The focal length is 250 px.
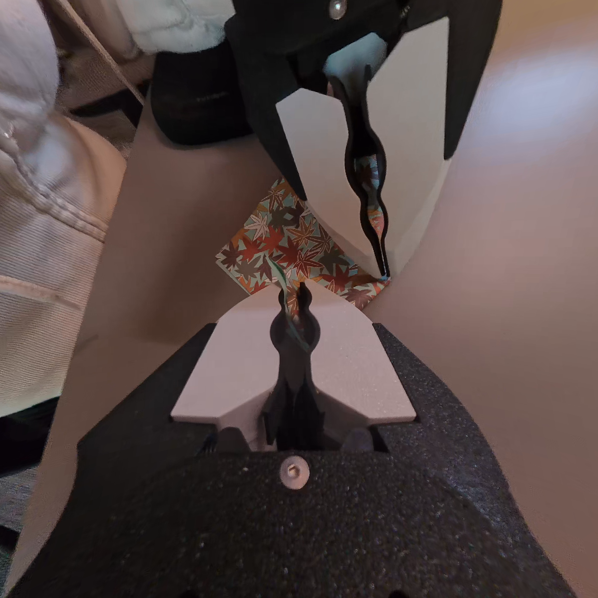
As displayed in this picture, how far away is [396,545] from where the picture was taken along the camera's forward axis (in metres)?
0.041

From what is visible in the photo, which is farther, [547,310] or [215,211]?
[215,211]

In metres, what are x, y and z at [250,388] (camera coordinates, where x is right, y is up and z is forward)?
(-0.014, -0.025, 0.071)

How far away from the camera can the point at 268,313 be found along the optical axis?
101 mm

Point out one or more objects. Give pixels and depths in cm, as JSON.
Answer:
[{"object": "light fabric garment", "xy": [39, 194], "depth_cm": 15.4}]

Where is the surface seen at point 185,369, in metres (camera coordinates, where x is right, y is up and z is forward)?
(-0.035, -0.022, 0.076)

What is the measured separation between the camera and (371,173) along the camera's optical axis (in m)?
0.155

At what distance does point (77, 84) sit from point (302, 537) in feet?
1.563

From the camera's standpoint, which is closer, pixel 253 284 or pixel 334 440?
pixel 334 440

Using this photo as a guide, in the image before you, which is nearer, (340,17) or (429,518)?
(429,518)

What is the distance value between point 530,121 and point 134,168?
0.275 m

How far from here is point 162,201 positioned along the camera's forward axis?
0.626ft

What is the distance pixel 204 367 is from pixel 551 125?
8.46 inches

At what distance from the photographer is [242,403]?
0.219 feet

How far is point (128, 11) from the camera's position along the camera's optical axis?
173mm

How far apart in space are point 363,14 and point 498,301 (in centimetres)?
12.9

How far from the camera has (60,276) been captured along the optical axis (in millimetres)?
171

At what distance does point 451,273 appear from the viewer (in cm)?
13.2
